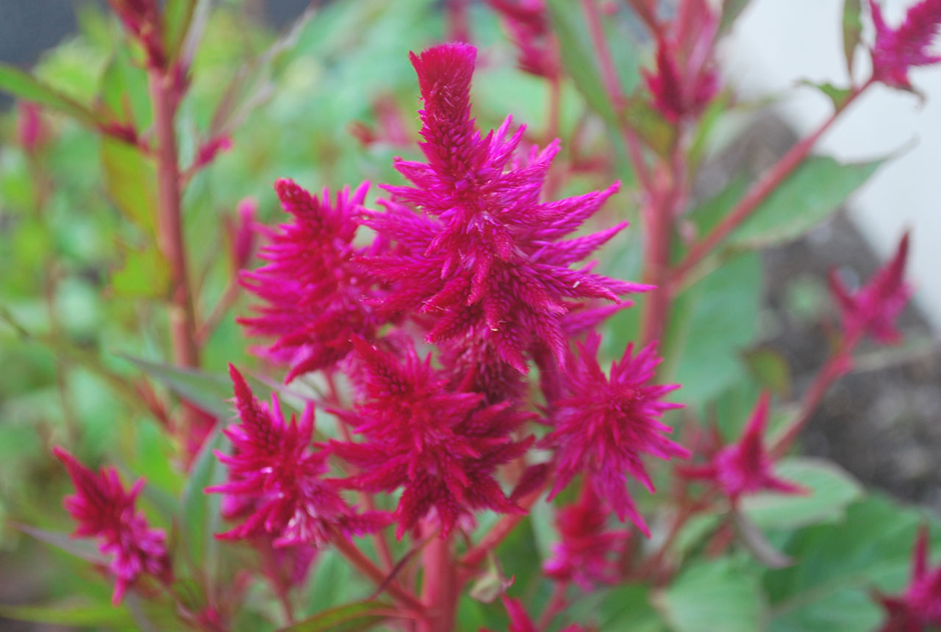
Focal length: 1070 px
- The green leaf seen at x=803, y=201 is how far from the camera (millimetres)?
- 368 millimetres
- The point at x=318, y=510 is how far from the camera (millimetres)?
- 260 millimetres
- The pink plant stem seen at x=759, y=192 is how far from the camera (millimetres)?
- 378 millimetres
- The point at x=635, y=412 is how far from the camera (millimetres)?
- 253 millimetres
